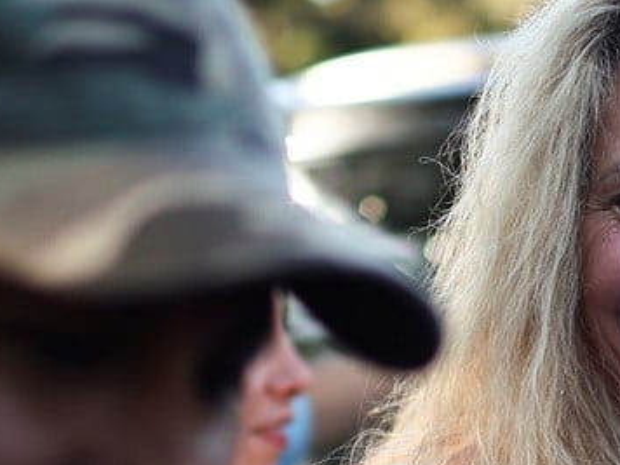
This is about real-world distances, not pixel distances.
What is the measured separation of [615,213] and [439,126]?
5.47ft

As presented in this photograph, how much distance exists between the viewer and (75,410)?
33.5 inches

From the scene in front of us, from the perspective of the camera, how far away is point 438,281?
235cm

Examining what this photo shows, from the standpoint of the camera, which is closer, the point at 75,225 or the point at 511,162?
the point at 75,225

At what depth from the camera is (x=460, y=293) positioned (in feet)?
7.22

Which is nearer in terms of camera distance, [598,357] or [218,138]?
[218,138]

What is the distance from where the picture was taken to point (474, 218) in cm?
221

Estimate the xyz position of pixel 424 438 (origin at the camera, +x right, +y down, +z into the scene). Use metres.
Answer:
(0.15, 0.28, 2.13)

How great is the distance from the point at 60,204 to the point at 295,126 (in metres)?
3.48

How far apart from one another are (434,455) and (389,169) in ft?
6.28

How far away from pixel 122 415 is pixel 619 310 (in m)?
1.33

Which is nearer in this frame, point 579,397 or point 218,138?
point 218,138

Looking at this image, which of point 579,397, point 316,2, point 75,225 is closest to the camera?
point 75,225

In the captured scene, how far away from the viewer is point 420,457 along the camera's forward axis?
6.86 ft

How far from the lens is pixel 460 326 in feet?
7.05

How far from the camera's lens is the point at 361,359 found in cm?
107

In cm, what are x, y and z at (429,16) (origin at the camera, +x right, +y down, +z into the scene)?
(204, -368, 2735)

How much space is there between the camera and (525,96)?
217 centimetres

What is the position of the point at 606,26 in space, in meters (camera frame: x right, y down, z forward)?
(0.40, -0.28, 2.14)

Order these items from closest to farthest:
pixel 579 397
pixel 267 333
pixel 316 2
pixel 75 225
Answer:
pixel 75 225 < pixel 267 333 < pixel 579 397 < pixel 316 2

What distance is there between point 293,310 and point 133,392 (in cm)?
235

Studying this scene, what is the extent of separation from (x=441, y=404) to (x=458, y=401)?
0.03 m

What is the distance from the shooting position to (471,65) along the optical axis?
160 inches
